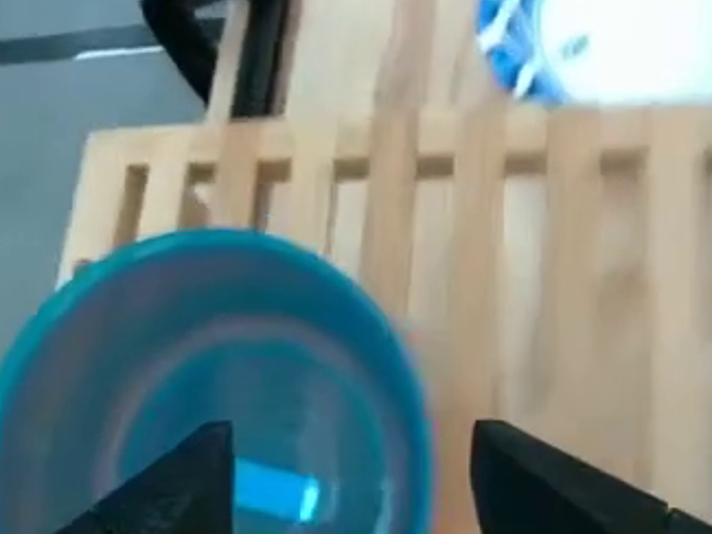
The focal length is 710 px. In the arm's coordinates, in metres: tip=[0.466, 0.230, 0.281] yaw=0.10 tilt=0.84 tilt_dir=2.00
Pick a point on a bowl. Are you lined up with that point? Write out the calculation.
Bowl: pixel (211, 327)
Spot straight below the gripper: (434, 525)
Error right in the picture ~ -0.058 m
Error up in the picture ~ 0.060 m
Picture right, in the arm's axes = (cos(yaw), sin(yaw)) = (cos(0.10), sin(0.10)) = (0.995, 0.100)
Picture up, in the arm's axes = (-sin(yaw), cos(yaw)) = (-0.100, 0.995)
Move = error right * picture right + error up * picture up = -0.058 * (0.995, 0.100) + 0.060 * (-0.100, 0.995) = (-0.064, 0.054) m
New position = tip + move = (0.466, 0.230) + (-0.064, 0.054) = (0.402, 0.284) m
Length of the move = sqrt((-0.064)**2 + 0.054**2) = 0.084 m
Lined up (within 0.02 m)? 0.084 >= 0.02, so no
